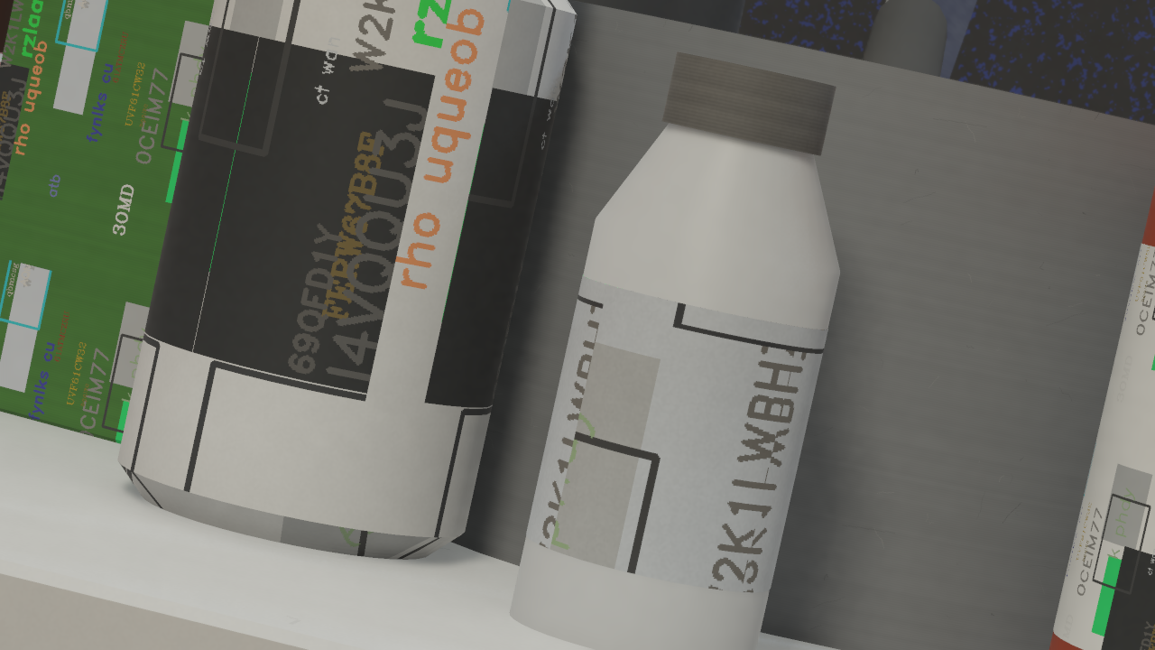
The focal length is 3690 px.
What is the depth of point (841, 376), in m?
0.730
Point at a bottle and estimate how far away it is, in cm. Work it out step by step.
Pixel: (688, 375)
Edge pixels: (569, 335), (814, 389)
Apparent size = sqrt((814 - 569)**2 + (389 - 335)**2) = 251 px
Real size ~ 4.6 cm
Distance = focal length * real size / apparent size = 3690 * 4.6 / 251 = 67.6 cm
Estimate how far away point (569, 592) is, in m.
0.667
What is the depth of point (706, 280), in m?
0.659
